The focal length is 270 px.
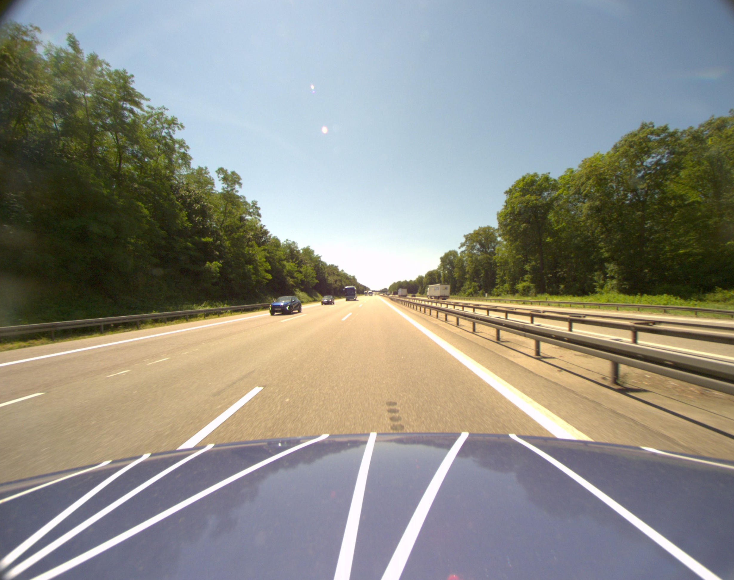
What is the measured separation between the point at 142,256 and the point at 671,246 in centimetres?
5968

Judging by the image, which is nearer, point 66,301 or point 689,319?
point 66,301

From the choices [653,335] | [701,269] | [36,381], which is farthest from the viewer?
[701,269]

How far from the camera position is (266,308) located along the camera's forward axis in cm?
3326

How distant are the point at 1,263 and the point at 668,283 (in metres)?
60.0

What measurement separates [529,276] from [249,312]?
66.0 meters

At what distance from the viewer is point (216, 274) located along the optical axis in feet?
96.0

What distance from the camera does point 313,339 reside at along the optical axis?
1000 centimetres

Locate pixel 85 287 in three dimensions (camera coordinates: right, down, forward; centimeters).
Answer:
(-1811, -12, 1788)

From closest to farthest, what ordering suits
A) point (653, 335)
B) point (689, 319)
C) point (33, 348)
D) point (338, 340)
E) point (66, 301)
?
point (653, 335) < point (338, 340) < point (33, 348) < point (66, 301) < point (689, 319)

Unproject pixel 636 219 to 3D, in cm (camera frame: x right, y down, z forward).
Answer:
(3510, -909, 3470)

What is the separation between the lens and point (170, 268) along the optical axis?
2756cm

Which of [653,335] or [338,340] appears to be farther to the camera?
[338,340]

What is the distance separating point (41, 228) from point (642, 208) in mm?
58261

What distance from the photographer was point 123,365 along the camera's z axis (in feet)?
23.5

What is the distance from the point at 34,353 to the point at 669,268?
6231cm

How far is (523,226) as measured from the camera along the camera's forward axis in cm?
6175

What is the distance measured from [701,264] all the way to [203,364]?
171 feet

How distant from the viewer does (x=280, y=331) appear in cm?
1275

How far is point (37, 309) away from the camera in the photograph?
13.7 m

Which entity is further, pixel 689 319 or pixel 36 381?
pixel 689 319

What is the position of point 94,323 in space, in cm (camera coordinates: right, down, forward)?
(-1255, 154, 1274)

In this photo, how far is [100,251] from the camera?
1793 centimetres
